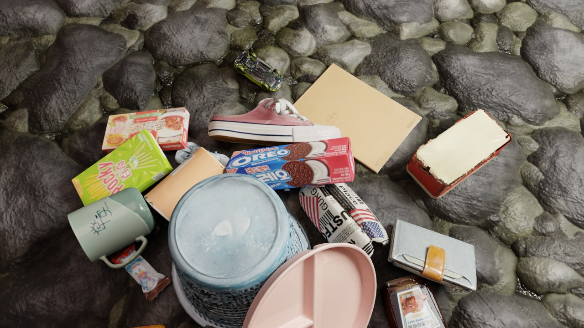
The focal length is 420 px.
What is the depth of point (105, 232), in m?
0.608
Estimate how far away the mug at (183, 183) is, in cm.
69.0
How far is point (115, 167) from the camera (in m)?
0.700
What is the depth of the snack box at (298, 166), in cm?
69.1
